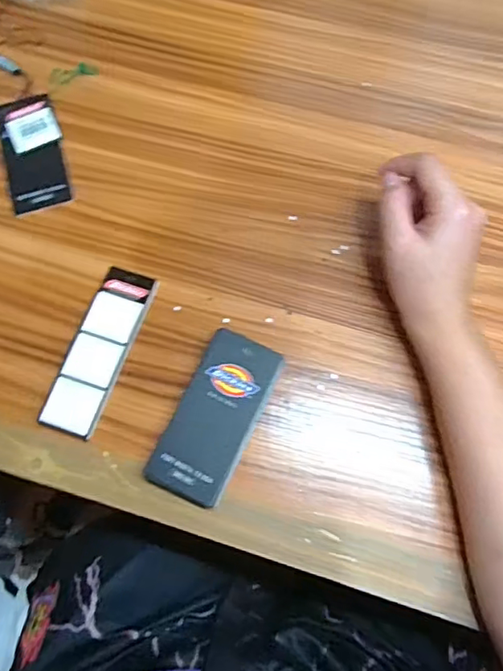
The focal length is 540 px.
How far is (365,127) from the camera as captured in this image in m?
0.445

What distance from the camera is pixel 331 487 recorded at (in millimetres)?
363

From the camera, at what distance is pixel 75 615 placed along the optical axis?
44.6 cm

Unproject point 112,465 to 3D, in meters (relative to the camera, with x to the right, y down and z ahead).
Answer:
(-0.092, 0.085, 0.372)

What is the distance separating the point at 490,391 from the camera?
0.330 metres

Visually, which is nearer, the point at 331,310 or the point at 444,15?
the point at 331,310

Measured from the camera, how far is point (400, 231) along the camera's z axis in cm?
34.1

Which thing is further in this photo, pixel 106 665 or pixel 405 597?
pixel 106 665

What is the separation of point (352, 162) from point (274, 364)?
184 millimetres

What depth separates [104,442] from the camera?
37.5 centimetres

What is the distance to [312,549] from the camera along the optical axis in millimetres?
354

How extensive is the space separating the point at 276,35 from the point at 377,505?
0.409 meters

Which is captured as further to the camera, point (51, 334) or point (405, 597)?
point (51, 334)

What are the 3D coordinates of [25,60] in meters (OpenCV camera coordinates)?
(-0.199, -0.242, 0.469)

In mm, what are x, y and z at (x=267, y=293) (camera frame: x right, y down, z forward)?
(12, -33, 405)

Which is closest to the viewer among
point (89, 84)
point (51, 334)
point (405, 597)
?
point (405, 597)

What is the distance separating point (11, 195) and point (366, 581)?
1.251 ft

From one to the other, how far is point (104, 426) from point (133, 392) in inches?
1.15

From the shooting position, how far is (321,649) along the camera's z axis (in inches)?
16.61

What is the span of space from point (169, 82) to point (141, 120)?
1.92 inches

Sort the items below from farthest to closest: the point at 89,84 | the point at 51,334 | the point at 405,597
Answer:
the point at 89,84, the point at 51,334, the point at 405,597

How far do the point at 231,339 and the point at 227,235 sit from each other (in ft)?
0.295

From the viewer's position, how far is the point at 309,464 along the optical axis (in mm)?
367
